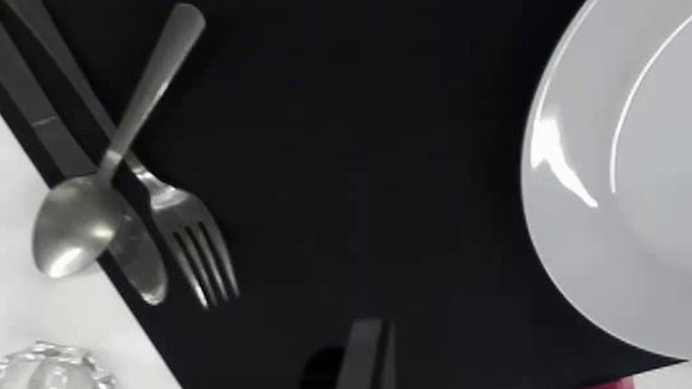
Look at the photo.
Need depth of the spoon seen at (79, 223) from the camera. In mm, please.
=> 404
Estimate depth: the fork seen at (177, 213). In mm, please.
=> 410
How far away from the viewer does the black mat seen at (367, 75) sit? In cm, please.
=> 37.5
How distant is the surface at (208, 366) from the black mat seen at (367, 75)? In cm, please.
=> 18.0
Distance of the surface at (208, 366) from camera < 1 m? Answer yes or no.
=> yes
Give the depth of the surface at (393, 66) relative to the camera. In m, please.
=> 0.373
